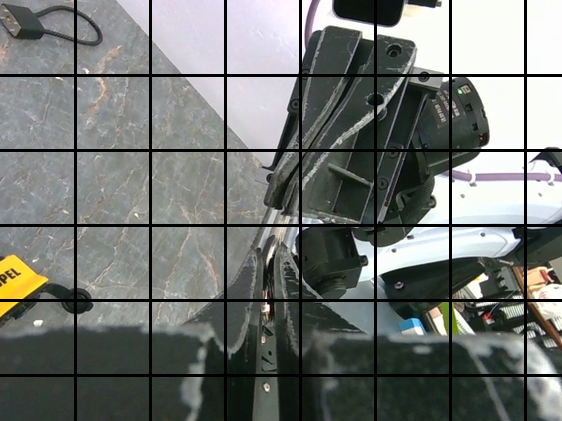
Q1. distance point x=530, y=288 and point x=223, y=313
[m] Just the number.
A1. 3.422

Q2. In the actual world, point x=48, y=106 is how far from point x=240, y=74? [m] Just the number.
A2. 0.350

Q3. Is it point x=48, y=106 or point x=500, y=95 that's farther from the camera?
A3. point x=500, y=95

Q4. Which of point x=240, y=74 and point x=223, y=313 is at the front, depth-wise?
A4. point x=223, y=313

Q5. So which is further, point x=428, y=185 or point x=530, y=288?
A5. point x=530, y=288

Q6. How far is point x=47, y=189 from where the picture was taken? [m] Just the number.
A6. 0.362

